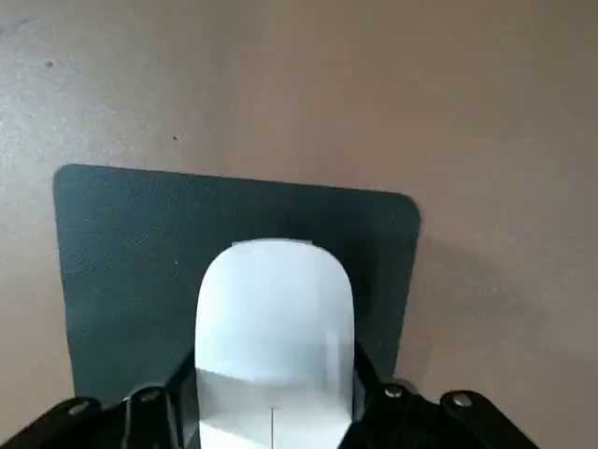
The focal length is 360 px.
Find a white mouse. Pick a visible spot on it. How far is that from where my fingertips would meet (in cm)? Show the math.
Where the fingertips would meet: pixel (280, 353), depth ≈ 15.6 cm
White mouse: pixel (275, 327), depth ≈ 13.1 cm
Forward = object depth − fingertip depth = 13.1 − 15.6 = -2.5 cm
Right of the fingertips ≈ -0.1 cm
Down from the fingertips ≈ -1.8 cm
Straight-line distance = √(forward² + right² + down²) = √((-2.5)² + (-0.1)² + (-1.8)²) = 3.1 cm
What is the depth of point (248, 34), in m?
0.140
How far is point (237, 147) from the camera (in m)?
0.151
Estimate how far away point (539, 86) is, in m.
0.133
